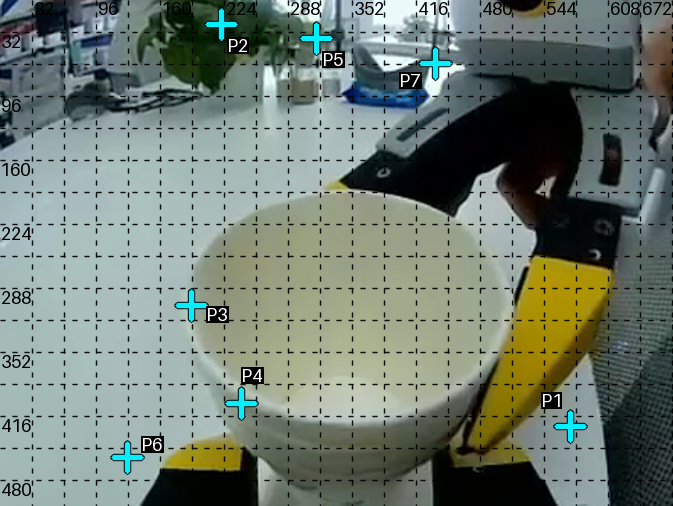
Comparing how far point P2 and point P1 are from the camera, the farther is point P2.
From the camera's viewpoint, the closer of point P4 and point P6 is point P4.
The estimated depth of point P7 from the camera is 158 cm.
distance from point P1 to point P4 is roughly 20 cm
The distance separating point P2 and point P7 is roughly 130 cm.
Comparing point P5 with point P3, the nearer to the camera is point P3.
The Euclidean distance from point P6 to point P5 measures 80 cm.
